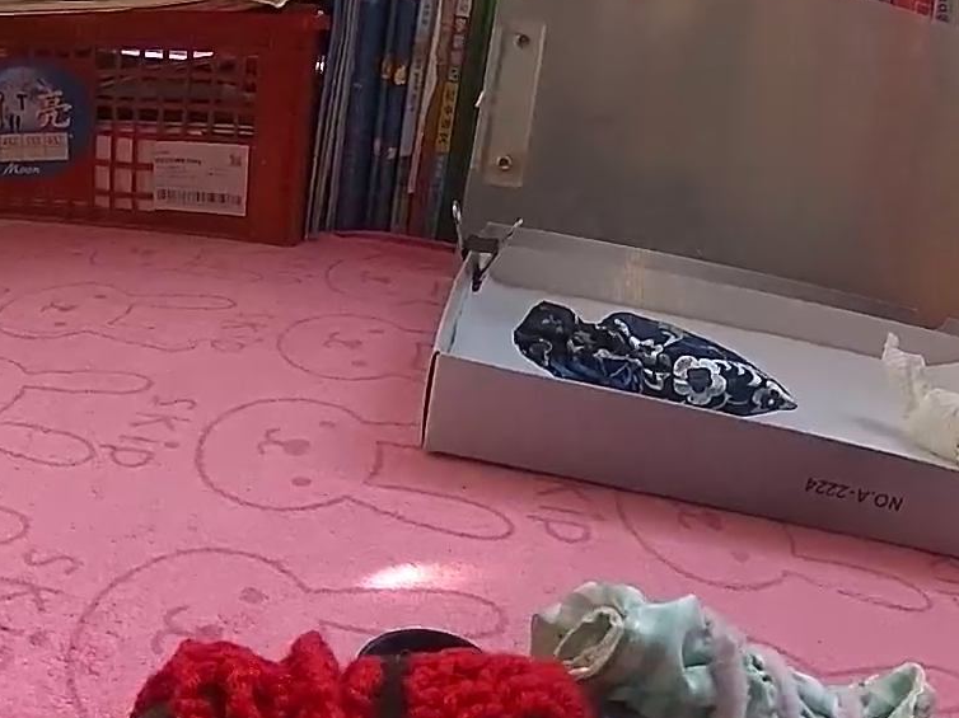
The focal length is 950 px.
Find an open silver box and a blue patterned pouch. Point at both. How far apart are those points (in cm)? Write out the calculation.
Open silver box: at (782, 501), depth ≈ 30.2 cm
Blue patterned pouch: at (655, 359), depth ≈ 34.1 cm
Offset in the image plane ≈ 6.3 cm
Depth offset = 34.1 - 30.2 = 3.9 cm
Distance = sqrt(offset in the image plane^2 + depth offset^2) = sqrt(6.3^2 + 3.9^2) = 7.4 cm
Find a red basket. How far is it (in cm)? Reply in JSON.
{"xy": [70, 117], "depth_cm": 52.3}
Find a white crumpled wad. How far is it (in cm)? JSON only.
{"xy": [953, 430], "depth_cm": 35.8}
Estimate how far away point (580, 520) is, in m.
0.293
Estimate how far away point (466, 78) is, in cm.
51.1
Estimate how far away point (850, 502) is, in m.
0.297
